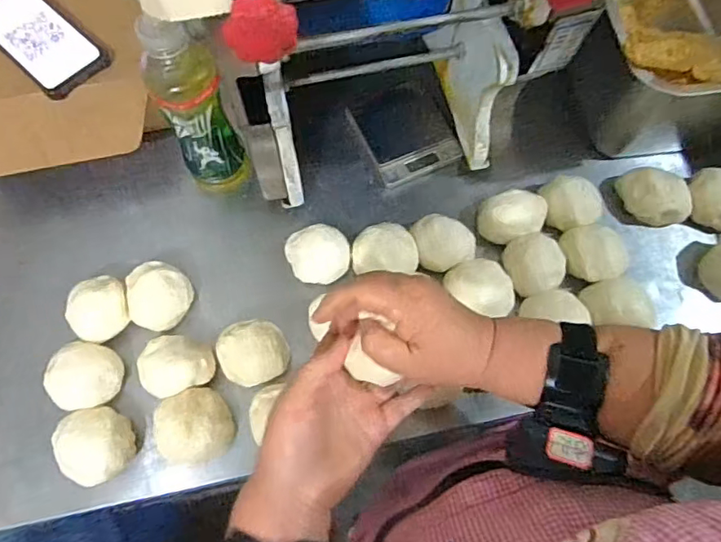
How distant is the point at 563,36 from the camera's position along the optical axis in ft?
1.467

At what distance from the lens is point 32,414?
21.66 inches

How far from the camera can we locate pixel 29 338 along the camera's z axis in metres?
0.572

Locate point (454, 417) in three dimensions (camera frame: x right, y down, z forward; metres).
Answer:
(0.098, 0.152, 0.557)

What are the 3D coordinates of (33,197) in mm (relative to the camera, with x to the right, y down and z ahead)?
(-369, -82, 603)

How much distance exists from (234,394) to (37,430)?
20.1 cm

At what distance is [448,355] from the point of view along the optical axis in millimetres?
354

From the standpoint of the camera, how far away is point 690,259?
607mm

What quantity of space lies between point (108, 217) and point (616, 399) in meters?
0.559

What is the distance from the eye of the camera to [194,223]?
644 mm

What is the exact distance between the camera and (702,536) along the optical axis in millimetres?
240

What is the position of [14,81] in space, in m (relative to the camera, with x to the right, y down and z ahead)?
(-0.375, -0.205, 0.580)

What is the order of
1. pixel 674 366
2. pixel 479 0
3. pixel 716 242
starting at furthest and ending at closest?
pixel 716 242 → pixel 479 0 → pixel 674 366

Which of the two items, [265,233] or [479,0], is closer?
[479,0]

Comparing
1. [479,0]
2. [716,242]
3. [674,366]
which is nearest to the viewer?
[674,366]

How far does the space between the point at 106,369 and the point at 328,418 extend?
0.964ft

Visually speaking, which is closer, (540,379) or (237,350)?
(540,379)

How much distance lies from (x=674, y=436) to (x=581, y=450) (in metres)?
0.054

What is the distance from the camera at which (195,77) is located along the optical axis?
0.492 metres

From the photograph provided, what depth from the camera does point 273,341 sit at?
537 millimetres

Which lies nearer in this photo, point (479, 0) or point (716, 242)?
point (479, 0)

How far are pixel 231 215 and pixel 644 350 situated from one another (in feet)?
1.568

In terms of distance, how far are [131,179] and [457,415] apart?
460mm
